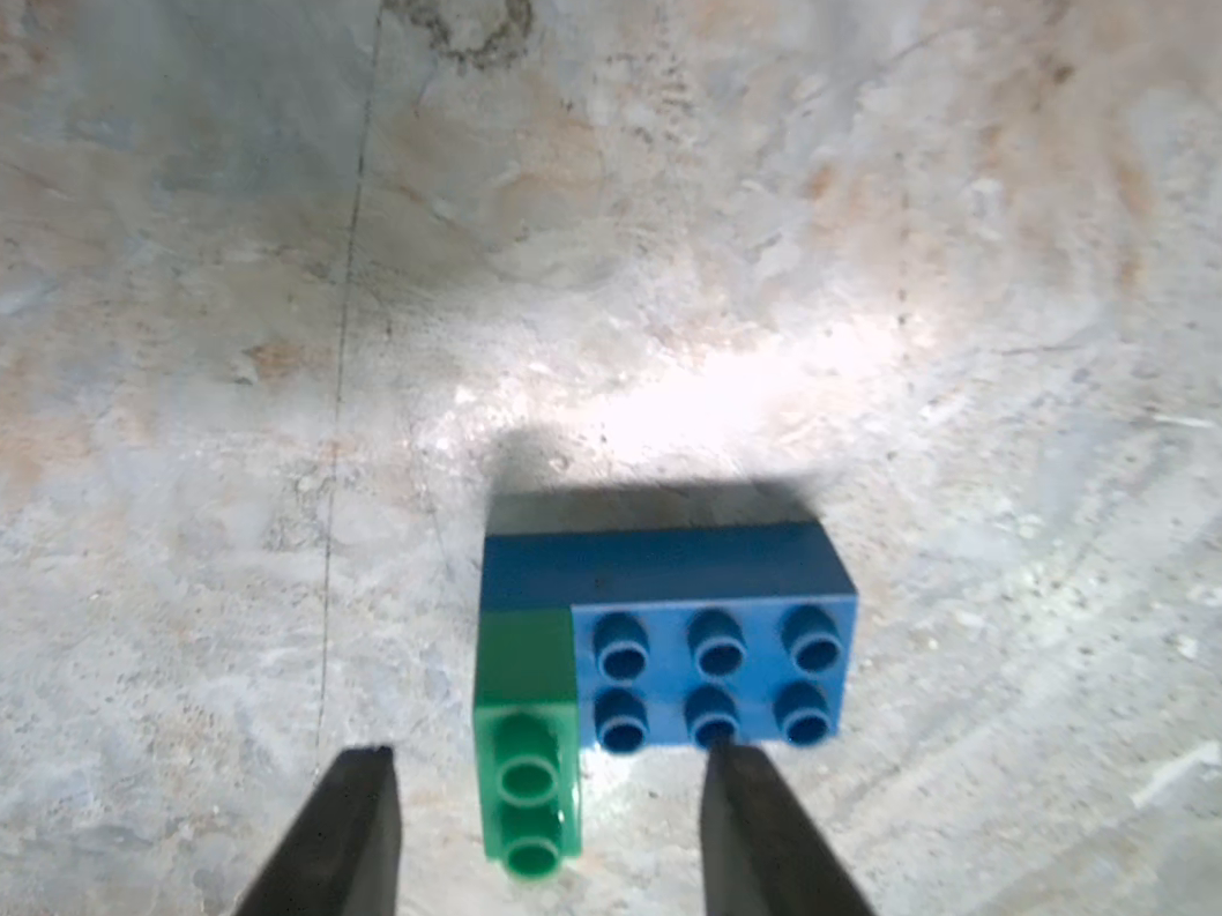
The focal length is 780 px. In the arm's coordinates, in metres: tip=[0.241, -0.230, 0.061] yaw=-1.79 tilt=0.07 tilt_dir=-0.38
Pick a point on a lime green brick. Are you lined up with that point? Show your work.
Lime green brick: pixel (523, 663)
Spot straight below the gripper: (541, 508)
Gap right in the picture ≈ -0.003 m
Gap up in the picture ≈ -0.007 m
Picture right, in the arm's axes = (cos(yaw), sin(yaw)) = (cos(-1.79), sin(-1.79)) = (-0.217, -0.976)
Picture up, in the arm's axes = (-sin(yaw), cos(yaw)) = (0.976, -0.217)
Move = gap right × picture right + gap up × picture up = -0.003 × (-0.217, -0.976) + (-0.007) × (0.976, -0.217) = (-0.006, 0.004) m
Goal = tip + move = (0.241, -0.230) + (-0.006, 0.004) = (0.235, -0.226) m
Distance to move = √((-0.006)² + 0.004²) = 0.007 m
Lined up (within 0.02 m)? 0.007 < 0.02, so yes
